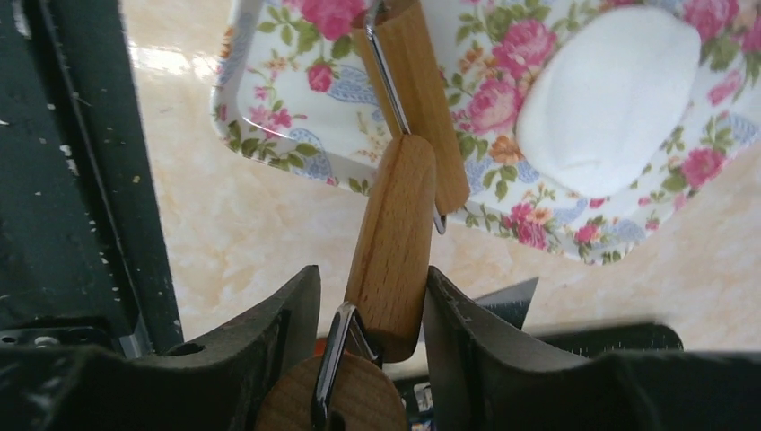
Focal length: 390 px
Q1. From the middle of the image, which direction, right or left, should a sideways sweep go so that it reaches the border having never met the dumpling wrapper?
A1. left

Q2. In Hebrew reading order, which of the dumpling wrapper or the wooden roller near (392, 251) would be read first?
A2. the dumpling wrapper

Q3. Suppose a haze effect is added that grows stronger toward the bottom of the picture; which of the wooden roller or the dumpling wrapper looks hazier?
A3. the wooden roller

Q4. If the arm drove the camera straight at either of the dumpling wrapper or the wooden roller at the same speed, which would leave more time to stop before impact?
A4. the dumpling wrapper

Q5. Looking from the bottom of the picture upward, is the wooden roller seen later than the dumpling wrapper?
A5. no

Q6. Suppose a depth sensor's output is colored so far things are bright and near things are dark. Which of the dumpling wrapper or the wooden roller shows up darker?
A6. the wooden roller

